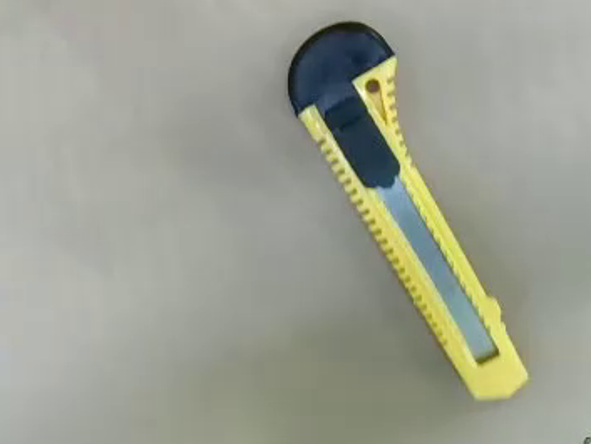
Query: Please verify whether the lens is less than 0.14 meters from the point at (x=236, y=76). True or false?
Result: False
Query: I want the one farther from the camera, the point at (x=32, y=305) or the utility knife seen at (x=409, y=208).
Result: The point at (x=32, y=305)
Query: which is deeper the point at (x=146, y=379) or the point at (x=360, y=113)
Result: The point at (x=146, y=379)
